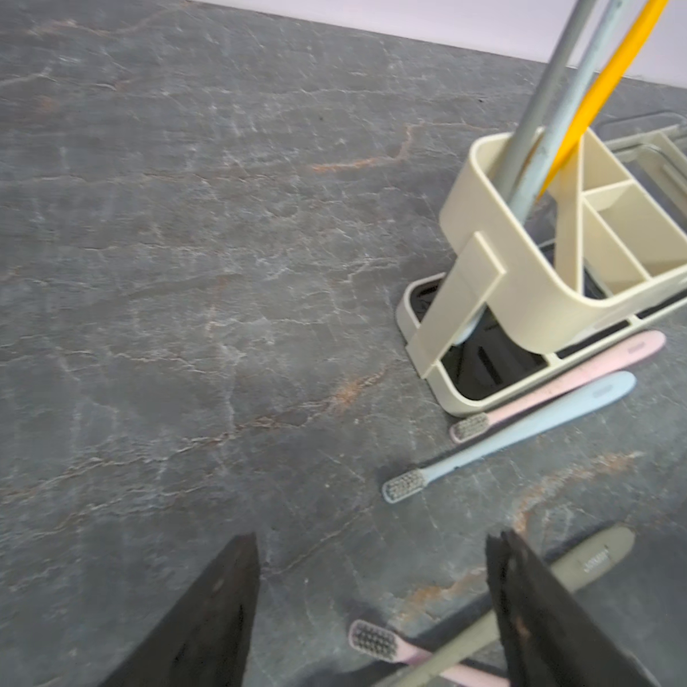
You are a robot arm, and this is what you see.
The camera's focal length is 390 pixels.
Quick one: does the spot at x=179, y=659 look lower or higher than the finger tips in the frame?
lower

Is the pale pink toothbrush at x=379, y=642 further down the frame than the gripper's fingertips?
yes

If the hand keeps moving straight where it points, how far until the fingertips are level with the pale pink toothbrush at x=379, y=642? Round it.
around 3 centimetres

